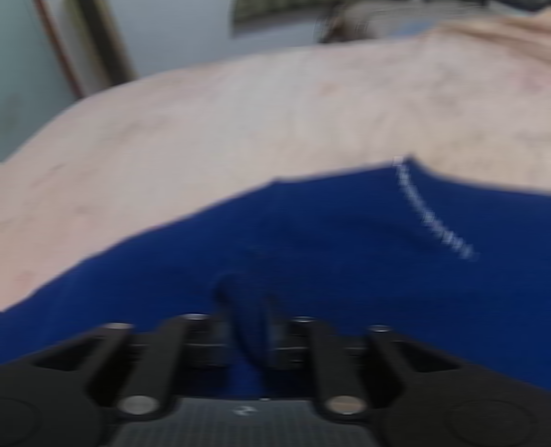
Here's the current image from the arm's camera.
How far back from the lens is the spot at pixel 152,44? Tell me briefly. The spot at pixel 152,44 sits about 118 centimetres away.
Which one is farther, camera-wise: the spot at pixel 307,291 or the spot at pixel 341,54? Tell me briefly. The spot at pixel 341,54.
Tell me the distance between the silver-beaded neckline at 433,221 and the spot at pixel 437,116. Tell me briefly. The distance is about 15 centimetres.
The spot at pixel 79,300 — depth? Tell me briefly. Around 17 centimetres.
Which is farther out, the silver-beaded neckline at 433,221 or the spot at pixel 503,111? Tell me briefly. The spot at pixel 503,111 sits farther back.
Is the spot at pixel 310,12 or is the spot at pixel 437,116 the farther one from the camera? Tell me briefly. That would be the spot at pixel 310,12.
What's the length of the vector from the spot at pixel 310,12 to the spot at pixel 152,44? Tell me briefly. ~61 centimetres
